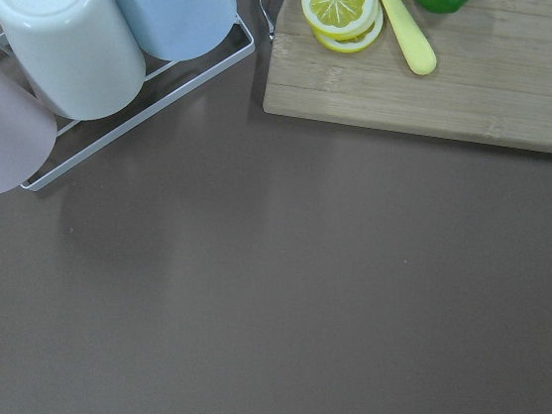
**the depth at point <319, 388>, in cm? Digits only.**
36.0

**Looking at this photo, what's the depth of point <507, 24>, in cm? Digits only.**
37.8

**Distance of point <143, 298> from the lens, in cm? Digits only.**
37.4

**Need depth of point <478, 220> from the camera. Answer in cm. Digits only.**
37.2

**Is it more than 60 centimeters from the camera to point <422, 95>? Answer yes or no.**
No.

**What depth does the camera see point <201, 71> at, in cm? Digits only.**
39.5

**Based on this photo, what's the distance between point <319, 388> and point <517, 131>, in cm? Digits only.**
25.7

